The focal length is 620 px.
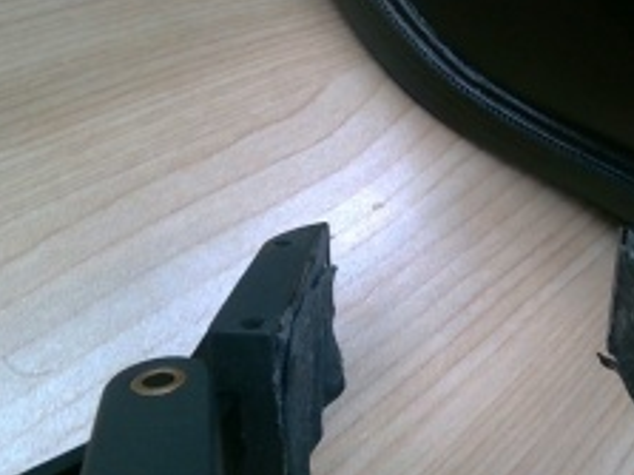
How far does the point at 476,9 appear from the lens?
0.473 feet

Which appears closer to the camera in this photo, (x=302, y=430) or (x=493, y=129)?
(x=302, y=430)

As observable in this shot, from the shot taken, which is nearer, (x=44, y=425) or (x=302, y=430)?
(x=302, y=430)

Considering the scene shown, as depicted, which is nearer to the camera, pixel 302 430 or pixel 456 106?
pixel 302 430

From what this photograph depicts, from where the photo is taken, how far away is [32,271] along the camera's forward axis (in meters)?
0.133

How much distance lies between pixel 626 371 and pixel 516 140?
0.238 feet

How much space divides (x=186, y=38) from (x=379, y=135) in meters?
0.054

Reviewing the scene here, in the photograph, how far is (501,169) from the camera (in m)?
0.162

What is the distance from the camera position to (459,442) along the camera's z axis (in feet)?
0.423

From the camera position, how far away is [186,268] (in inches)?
5.41

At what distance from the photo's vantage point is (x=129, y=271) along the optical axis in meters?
0.135

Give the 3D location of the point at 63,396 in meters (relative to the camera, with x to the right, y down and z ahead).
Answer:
(-0.047, 0.030, 0.123)

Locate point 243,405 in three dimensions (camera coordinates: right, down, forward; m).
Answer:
(-0.009, 0.020, 0.075)

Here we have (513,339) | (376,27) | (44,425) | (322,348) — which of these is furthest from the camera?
(376,27)

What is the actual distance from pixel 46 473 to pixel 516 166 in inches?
5.20

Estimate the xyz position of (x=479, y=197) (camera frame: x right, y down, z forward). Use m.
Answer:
(0.042, -0.010, 0.157)

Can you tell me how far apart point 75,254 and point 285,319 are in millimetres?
74

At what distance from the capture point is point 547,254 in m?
0.152

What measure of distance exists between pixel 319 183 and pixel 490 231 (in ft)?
0.146

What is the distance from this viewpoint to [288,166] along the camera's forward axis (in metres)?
0.152

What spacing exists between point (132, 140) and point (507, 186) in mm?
93

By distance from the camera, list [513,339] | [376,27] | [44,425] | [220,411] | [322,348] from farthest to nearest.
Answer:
[376,27], [513,339], [44,425], [322,348], [220,411]

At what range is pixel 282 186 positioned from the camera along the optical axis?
150 mm
